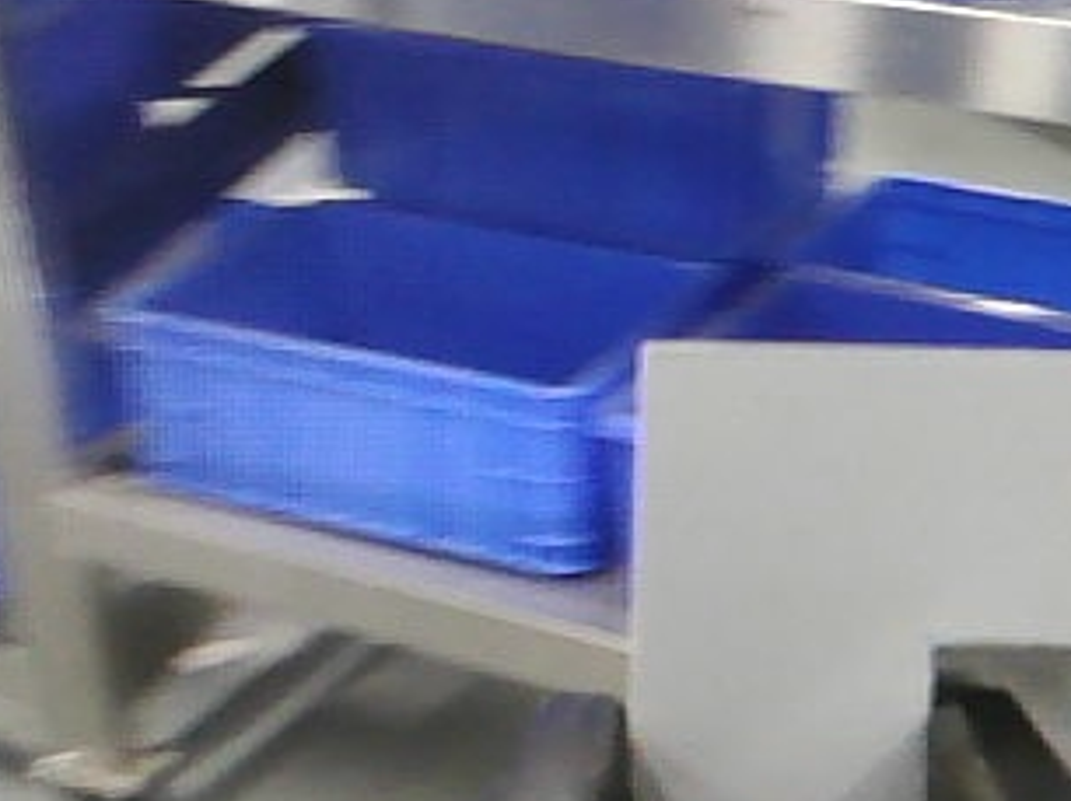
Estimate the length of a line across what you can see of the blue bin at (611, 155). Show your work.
Physical size ≈ 48.5 cm
Edges: (333, 116), (825, 186)
Size in the image = √((825 - 333)² + (186 - 116)²) = 497 px
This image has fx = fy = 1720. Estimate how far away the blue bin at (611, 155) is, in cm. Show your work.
Depth = focal length · physical size / size in the image = 1720 · 48.5 / 497 = 167.8 cm
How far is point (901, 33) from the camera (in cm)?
100.2
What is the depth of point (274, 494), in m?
1.45
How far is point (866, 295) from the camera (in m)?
1.51
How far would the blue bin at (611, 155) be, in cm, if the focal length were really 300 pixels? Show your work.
Depth = focal length · physical size / size in the image = 300 · 48.5 / 497 = 29.3 cm
